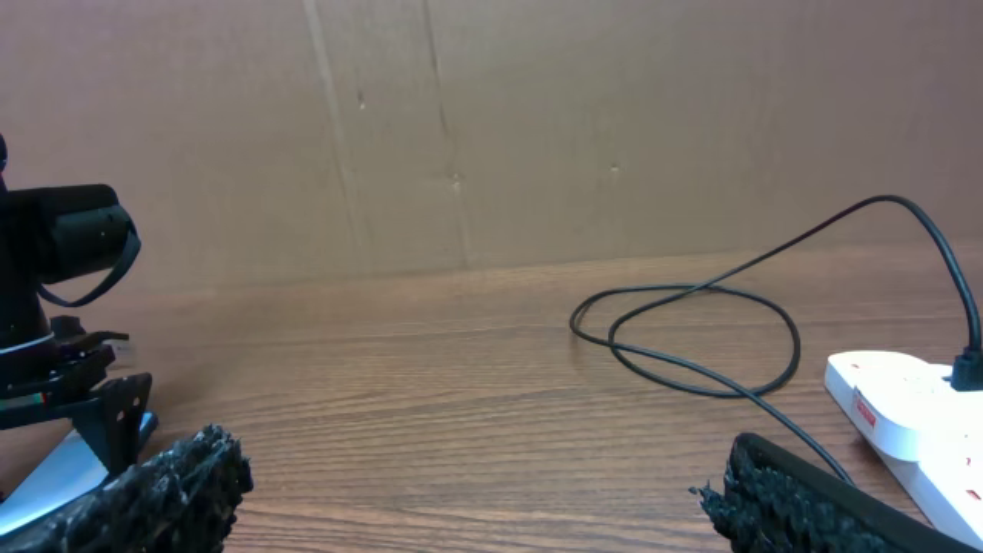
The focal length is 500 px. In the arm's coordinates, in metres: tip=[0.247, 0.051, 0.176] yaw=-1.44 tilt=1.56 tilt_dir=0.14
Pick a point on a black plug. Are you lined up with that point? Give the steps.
Black plug: pixel (968, 367)
Where the gripper would land if it went straight down: below the picture
Error right in the picture ≈ 0.244 m
Error up in the picture ≈ 0.152 m
Picture right, in the arm's axes = (cos(yaw), sin(yaw)) = (cos(-1.44), sin(-1.44)) = (0.130, -0.991)
Picture up, in the arm's axes = (-sin(yaw), cos(yaw)) = (0.991, 0.130)
Move = error right · picture right + error up · picture up = 0.244 · (0.130, -0.991) + 0.152 · (0.991, 0.130) = (0.182, -0.222) m
Target = tip + move = (0.247, 0.051) + (0.182, -0.222) = (0.429, -0.171) m
Distance to move = √(0.182² + (-0.222)²) = 0.287 m
Lined up (within 0.02 m)? 0.287 ≥ 0.02, so no
